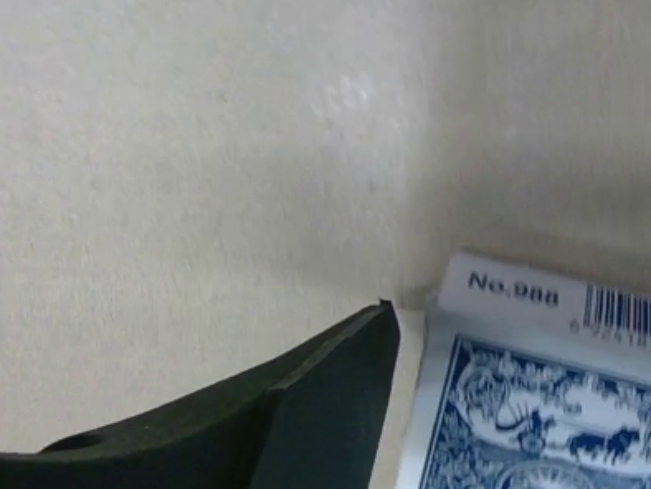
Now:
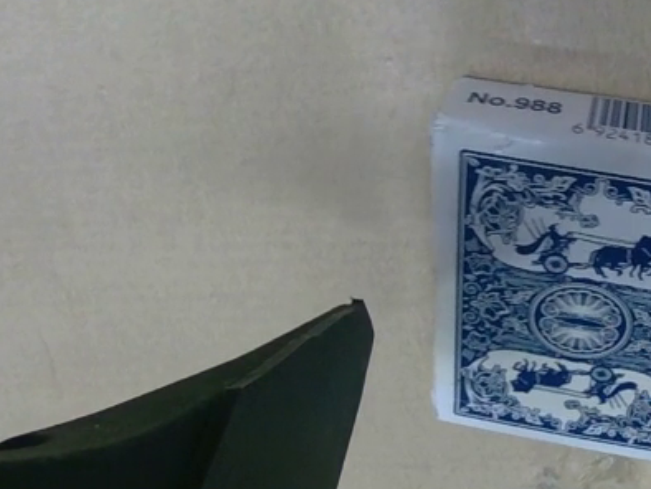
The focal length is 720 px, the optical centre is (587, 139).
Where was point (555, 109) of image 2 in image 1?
[553, 300]
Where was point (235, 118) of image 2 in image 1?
[214, 256]
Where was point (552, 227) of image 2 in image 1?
[535, 411]
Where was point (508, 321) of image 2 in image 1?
[473, 488]
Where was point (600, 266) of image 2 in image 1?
[576, 449]
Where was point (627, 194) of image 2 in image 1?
[613, 389]
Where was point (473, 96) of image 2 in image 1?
[472, 278]
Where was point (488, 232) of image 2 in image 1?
[470, 408]
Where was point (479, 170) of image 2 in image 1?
[472, 355]
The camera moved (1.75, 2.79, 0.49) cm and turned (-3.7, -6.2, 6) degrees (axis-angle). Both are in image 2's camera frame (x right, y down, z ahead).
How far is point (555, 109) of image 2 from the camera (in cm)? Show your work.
Match in image 1: (553, 300)
Lens distortion: small
Without the rotation = (553, 300) rotated by (3.7, 6.2, -6) degrees = (645, 251)
Disparity in y = 251 − 109 = 142 px
Pixels from centre = 251 − 139 = 112 px
Depth = (focal length × move down − pixels from centre × move ahead) / disparity = (720 × 2.79 − 112 × 0.49) / 142 = (2008.8 − 54.88) / 142 = 1953.92 / 142 = 13.8 cm
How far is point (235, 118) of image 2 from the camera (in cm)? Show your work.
Match in image 1: (214, 256)
Lens distortion: small
Without the rotation = (214, 256) rotated by (3.7, 6.2, -6) degrees = (322, 237)
Disparity in y = 237 − 118 = 119 px
Pixels from centre = 237 − 139 = 98 px
Depth = (focal length × move down − pixels from centre × move ahead) / disparity = (720 × 2.79 − 98 × 0.49) / 119 = (2008.8 − 48.02) / 119 = 1960.78 / 119 = 16.5 cm
